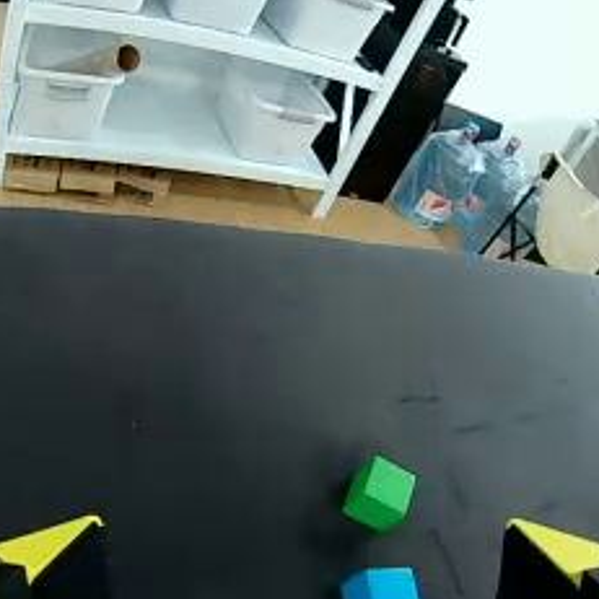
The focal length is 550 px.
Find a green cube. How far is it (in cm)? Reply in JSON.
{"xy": [379, 493], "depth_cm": 30.4}
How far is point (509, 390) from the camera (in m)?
0.474
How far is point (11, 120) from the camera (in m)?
1.307
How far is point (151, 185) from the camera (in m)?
1.590
